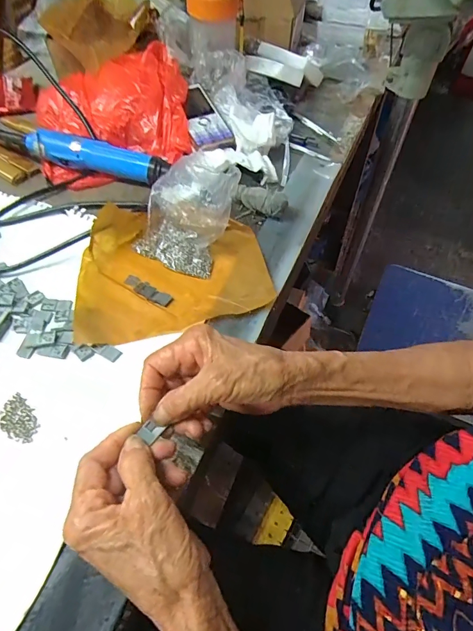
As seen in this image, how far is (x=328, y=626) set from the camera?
301 mm

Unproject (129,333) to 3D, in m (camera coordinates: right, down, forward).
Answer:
(-0.102, 0.017, 0.376)

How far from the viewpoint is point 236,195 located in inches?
18.91

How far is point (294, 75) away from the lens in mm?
624

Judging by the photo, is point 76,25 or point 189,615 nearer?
point 189,615

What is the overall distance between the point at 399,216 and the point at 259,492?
4.271ft

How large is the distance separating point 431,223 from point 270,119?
1.246m

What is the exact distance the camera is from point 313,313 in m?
1.129

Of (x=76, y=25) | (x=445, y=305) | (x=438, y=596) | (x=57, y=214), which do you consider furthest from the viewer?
(x=445, y=305)

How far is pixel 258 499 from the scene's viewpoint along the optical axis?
497 millimetres

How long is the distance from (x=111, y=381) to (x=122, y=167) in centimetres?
29.4

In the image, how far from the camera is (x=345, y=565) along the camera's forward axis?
318 mm

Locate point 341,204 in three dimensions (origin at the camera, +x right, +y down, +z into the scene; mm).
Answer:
(339, -357, 1262)

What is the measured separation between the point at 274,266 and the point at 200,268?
0.260 feet

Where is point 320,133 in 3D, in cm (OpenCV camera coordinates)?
(12.6, -27.2, 58.8)

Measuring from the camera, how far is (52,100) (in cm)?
58.1

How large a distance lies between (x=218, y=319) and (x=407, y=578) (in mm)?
247

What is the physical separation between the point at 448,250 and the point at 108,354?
1326 mm

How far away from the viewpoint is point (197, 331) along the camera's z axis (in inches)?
11.17

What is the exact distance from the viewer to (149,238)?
0.444 m

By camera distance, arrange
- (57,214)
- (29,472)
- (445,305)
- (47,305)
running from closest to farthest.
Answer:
(29,472)
(47,305)
(57,214)
(445,305)

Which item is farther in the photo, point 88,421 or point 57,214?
point 57,214
